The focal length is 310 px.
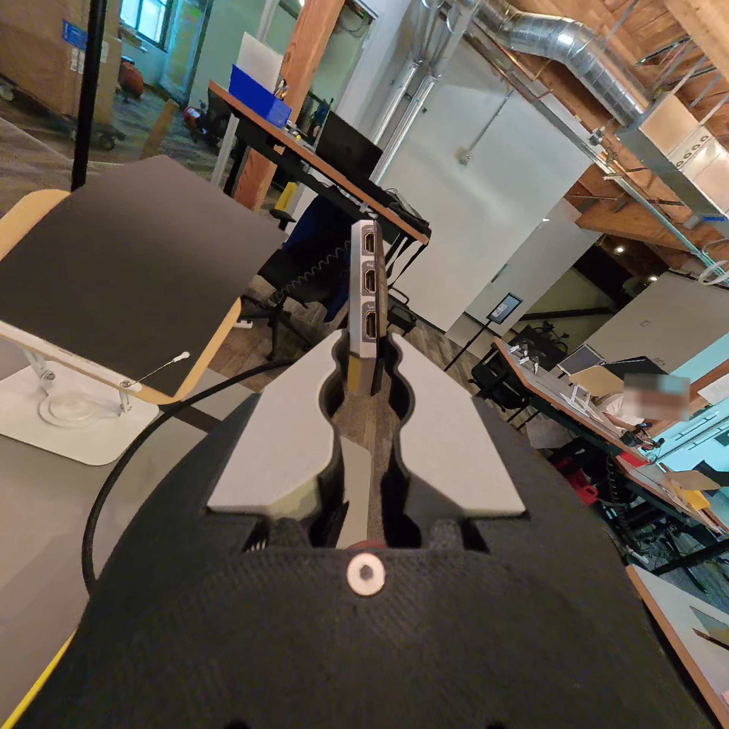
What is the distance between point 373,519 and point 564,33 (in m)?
3.57

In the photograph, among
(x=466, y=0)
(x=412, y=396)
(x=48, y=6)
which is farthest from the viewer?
(x=48, y=6)

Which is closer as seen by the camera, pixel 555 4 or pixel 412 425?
pixel 412 425

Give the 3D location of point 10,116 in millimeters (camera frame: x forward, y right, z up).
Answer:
(2592, -3001, 2103)

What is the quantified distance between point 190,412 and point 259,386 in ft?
3.94

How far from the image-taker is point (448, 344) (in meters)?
4.97

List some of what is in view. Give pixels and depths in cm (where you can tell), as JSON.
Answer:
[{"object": "black board", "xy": [118, 268], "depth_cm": 49.0}, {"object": "grey hdmi switch", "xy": [366, 284], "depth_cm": 14.4}, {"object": "black cable", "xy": [111, 481]}]

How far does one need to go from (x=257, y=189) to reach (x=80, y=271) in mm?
2453

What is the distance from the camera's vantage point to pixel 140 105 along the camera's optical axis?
4.36 metres

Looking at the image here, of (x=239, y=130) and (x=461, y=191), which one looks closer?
(x=239, y=130)

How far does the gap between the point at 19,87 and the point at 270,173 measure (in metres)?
2.36

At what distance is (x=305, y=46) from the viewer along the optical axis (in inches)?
81.64

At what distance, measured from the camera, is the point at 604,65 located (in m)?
2.27

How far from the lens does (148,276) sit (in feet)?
1.65

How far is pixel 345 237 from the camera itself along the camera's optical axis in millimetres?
2108

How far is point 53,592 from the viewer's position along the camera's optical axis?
390 mm

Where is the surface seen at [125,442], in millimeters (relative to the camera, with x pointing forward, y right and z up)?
(562, -439, -144)

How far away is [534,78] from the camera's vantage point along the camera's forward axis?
9.860 ft
